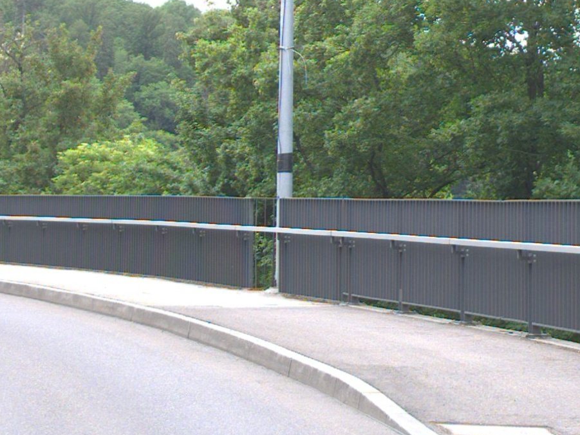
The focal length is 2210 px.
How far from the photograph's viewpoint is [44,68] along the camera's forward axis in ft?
169

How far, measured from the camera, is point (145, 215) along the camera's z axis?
121 feet

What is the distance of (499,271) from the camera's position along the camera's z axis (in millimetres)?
22604

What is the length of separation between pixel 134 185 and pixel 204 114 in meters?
1.81

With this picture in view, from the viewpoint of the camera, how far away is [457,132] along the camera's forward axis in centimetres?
3742

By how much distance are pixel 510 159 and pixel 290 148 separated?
5.40 metres

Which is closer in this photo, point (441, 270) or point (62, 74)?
point (441, 270)

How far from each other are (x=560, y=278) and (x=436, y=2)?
11534 mm

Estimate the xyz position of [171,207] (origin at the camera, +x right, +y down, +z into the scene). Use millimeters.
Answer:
(-1902, -158, 35514)

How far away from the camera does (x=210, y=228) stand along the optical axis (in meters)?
33.6

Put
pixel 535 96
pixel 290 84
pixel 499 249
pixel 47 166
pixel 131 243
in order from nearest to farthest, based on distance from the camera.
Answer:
pixel 499 249, pixel 535 96, pixel 290 84, pixel 131 243, pixel 47 166

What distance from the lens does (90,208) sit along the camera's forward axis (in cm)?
3933

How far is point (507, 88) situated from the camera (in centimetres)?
3210

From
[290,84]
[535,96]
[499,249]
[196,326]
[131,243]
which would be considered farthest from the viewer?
[131,243]

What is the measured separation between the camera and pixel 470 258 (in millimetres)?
23498

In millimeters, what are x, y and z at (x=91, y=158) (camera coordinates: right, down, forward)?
(-4104, -1207, 45806)

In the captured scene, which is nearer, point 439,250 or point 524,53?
point 439,250

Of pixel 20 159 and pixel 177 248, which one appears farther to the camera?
pixel 20 159

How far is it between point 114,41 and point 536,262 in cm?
2891

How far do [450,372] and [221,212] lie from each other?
52.7 feet

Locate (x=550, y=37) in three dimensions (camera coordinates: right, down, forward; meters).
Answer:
(3.62, -2.48, 30.57)

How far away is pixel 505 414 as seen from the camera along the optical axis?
15196 mm

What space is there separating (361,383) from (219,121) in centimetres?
2332
